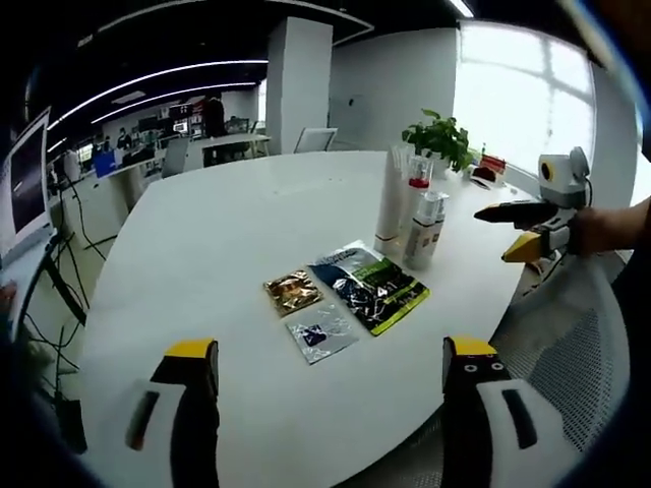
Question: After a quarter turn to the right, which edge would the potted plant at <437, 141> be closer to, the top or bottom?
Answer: bottom

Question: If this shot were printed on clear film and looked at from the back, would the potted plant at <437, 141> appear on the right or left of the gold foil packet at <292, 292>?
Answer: left

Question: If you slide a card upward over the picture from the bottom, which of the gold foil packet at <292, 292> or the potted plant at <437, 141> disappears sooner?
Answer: the gold foil packet

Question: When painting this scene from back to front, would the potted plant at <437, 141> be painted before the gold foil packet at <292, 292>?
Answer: yes

